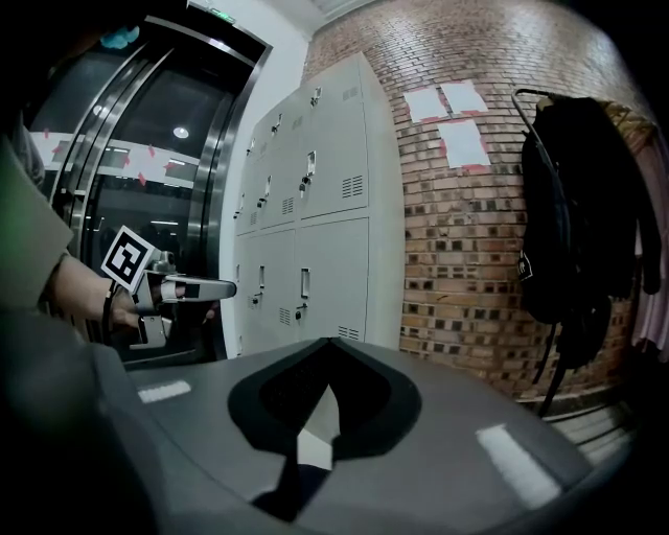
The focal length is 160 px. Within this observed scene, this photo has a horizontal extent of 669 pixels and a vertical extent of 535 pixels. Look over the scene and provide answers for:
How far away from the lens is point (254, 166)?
806mm

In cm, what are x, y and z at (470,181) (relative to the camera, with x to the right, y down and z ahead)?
(62.4, -38.1, 54.2)

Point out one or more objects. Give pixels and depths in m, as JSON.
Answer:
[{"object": "lockers", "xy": [324, 209], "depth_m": 0.495}]

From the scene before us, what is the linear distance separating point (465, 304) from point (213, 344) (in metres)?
1.386

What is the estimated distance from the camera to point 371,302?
0.402 m

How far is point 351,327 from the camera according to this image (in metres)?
0.432

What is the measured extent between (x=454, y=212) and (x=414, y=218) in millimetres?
188

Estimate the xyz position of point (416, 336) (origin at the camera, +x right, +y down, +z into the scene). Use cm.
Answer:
(40.1, 35.8, 68.7)

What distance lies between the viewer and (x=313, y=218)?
0.523 metres

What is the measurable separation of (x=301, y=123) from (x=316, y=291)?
2.453ft

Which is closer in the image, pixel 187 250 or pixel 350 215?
pixel 350 215

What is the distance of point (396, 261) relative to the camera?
0.576 metres

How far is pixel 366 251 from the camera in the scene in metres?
0.413

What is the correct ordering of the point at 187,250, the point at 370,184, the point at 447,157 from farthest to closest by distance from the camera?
the point at 187,250 > the point at 447,157 > the point at 370,184

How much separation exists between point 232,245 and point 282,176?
1.841 ft

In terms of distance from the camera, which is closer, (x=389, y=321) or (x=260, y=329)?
(x=389, y=321)

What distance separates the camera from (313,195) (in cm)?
52.6

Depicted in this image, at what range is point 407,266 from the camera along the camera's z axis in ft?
2.377
